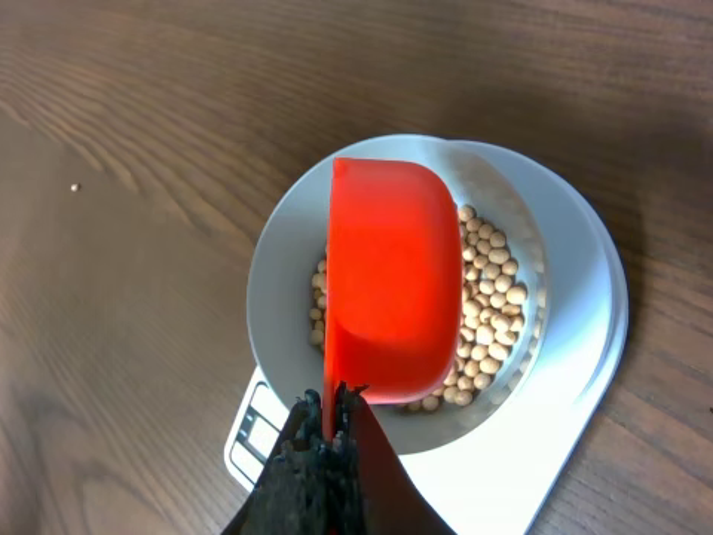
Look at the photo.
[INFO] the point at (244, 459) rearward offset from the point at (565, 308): 8.0 cm
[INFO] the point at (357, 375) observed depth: 11.1 cm
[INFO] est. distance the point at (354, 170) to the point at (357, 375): 5.1 cm
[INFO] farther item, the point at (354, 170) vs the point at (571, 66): the point at (571, 66)
